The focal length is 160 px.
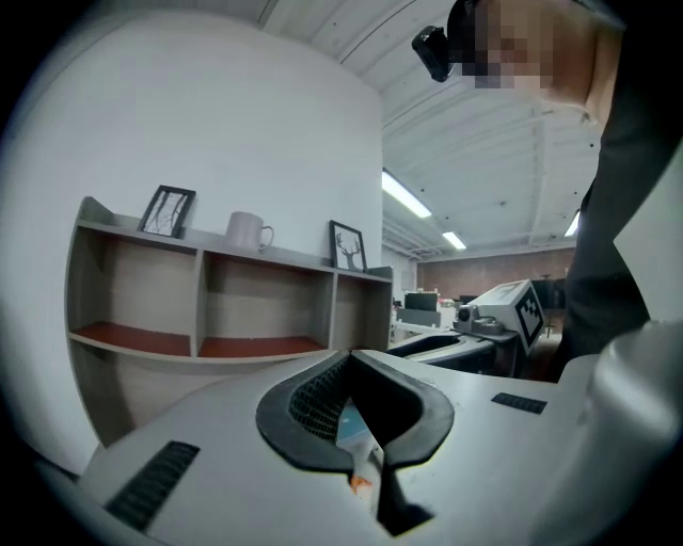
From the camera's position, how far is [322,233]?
0.56m

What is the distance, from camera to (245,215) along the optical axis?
315 millimetres

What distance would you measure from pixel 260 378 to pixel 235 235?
13.46 inches

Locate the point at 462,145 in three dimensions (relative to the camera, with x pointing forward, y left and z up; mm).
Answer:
(1281, -1306, 1430)

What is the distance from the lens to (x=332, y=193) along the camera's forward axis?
0.59m

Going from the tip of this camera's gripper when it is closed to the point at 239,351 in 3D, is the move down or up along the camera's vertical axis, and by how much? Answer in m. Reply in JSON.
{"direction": "down", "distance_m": 0.120}

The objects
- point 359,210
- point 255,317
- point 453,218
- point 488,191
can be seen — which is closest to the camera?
point 255,317

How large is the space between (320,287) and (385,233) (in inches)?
148.71

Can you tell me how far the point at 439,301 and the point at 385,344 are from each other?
2.42m

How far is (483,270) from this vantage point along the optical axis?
3761mm

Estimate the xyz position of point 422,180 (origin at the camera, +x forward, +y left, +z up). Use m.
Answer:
(2.047, -1.117, 1.355)

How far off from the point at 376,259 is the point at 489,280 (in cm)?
482.3

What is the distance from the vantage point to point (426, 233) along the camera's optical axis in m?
3.72

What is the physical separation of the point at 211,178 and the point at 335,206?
0.43m

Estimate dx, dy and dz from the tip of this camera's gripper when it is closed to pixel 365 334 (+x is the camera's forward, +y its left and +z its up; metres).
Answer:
(0.526, -0.073, -0.199)

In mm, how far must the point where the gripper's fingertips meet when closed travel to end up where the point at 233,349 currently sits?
344

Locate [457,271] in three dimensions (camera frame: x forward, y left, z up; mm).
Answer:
(4317, -3370, 48)

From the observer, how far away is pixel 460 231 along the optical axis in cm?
337.8

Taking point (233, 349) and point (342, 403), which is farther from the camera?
point (233, 349)

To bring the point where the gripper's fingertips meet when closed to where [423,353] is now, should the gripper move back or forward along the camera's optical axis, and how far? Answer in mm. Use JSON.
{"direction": "forward", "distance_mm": 34}

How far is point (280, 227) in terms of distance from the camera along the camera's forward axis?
463mm

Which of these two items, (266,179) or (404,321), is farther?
(404,321)

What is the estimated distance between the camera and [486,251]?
3.75 meters

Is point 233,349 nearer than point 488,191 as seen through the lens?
Yes

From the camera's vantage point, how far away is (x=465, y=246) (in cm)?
346.6

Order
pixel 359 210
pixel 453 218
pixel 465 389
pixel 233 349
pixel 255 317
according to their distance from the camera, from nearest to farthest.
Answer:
pixel 465 389, pixel 233 349, pixel 255 317, pixel 359 210, pixel 453 218

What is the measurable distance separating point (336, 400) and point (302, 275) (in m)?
0.45
